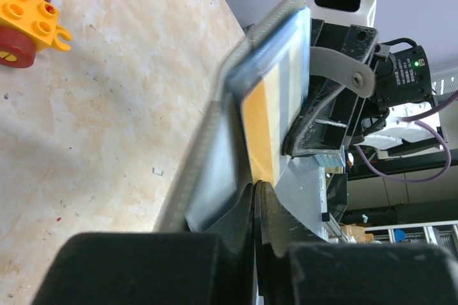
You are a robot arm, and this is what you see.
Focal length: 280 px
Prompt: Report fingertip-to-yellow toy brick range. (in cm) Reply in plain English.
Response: The yellow toy brick is 18.4 cm away.

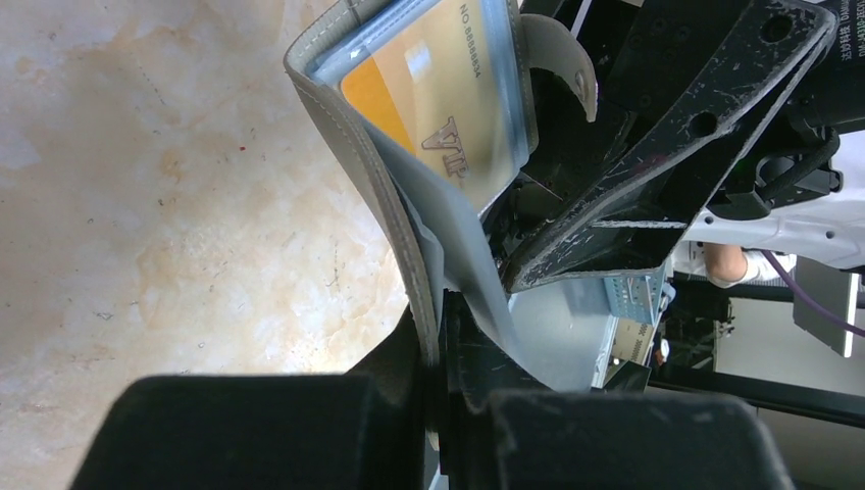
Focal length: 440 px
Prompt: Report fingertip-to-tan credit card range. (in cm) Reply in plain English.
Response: The tan credit card is 7.2 cm away.

